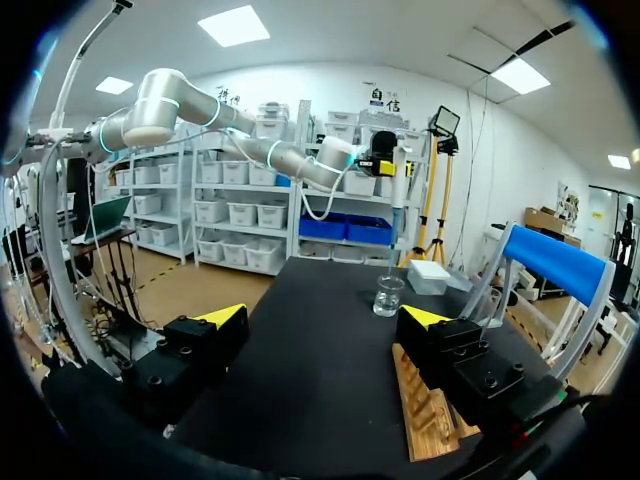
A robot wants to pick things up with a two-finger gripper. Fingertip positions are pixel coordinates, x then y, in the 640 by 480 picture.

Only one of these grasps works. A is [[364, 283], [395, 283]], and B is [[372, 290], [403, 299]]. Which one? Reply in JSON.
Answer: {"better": "B", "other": "slips"}

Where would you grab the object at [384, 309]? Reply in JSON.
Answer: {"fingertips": [[371, 289], [405, 296]]}

